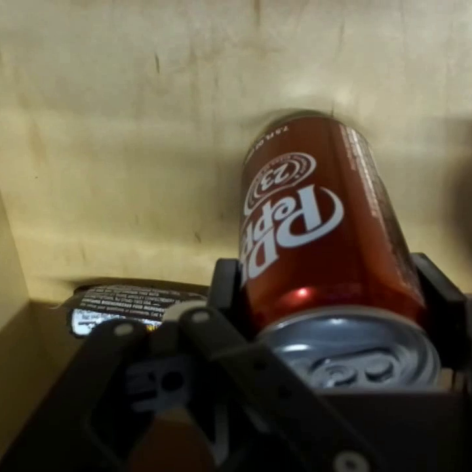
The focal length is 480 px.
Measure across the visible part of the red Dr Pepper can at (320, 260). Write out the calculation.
True size ≈ 5.2 cm
Opposite edges: (242, 280), (404, 239)
Apparent size = sqrt((404 - 242)^2 + (280 - 239)^2) = 167 px
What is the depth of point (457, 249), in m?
0.228
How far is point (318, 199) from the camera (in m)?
0.150
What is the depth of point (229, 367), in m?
0.092
